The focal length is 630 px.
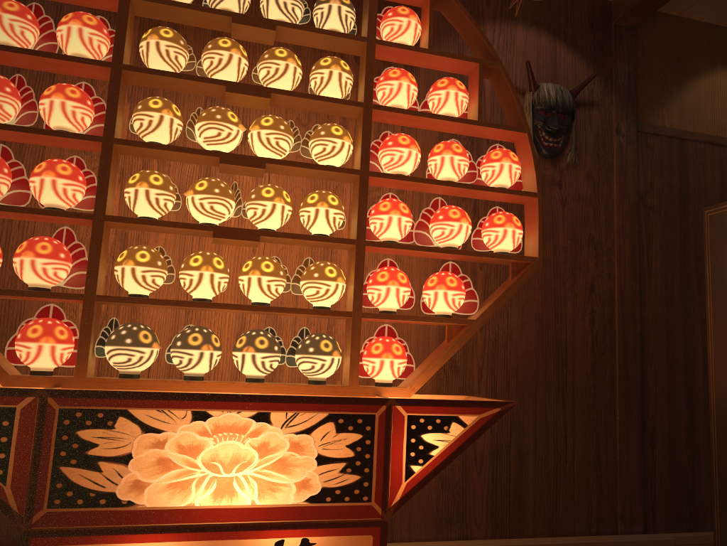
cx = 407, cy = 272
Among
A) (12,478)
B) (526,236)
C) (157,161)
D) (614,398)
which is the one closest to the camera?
(12,478)

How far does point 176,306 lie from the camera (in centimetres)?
174

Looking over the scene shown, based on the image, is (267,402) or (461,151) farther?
(461,151)

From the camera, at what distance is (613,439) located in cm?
277

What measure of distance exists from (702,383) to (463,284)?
1.60 meters

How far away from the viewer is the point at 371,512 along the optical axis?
1689mm

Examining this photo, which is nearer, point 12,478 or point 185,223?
point 12,478

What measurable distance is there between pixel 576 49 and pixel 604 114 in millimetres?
340

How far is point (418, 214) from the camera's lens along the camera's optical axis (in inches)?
104

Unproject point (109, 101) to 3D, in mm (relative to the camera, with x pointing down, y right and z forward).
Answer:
(-481, -835, 1760)

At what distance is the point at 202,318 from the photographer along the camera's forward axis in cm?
235

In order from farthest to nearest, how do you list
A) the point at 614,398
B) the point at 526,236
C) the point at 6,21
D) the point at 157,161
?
the point at 614,398
the point at 157,161
the point at 526,236
the point at 6,21

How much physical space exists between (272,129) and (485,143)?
3.92 feet

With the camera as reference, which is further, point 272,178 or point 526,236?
point 272,178

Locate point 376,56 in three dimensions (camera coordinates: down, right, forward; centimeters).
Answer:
(-72, -10, 210)

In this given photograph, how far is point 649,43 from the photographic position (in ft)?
10.2

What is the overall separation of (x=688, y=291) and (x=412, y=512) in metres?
1.66

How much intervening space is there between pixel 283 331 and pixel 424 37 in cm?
119

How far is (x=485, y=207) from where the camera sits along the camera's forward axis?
9.01 feet

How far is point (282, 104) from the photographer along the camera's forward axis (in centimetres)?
198

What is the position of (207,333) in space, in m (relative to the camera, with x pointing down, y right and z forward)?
(0.17, -0.56, 1.76)

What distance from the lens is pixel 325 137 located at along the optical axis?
1919mm

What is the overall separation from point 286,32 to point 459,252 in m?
0.88
